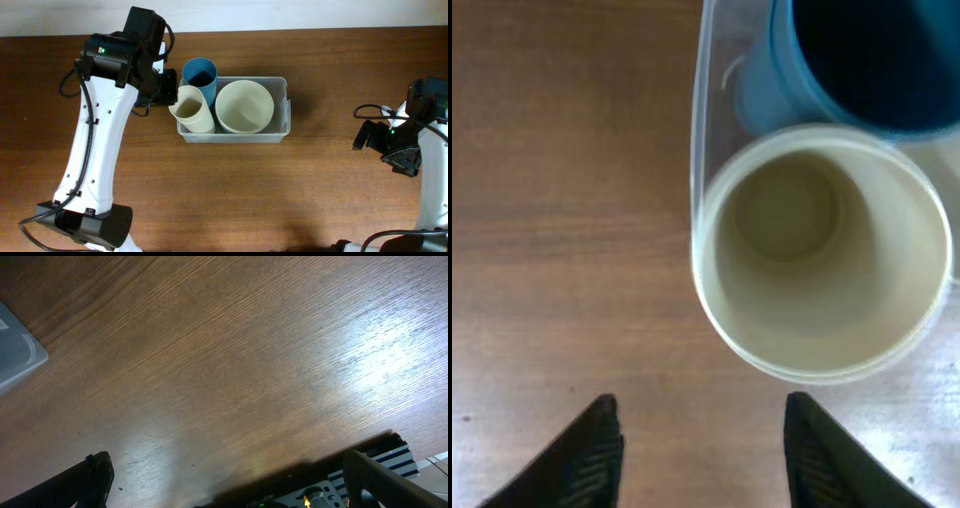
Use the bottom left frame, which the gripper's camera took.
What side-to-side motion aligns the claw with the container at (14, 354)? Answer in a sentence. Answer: Centering the tool tip on the container at (14, 354) calls for a sideways translation of 235 millimeters left.
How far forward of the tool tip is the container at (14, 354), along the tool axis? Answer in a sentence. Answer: The fingertips would draw level with the container at (14, 354) after a forward move of 169 millimeters.
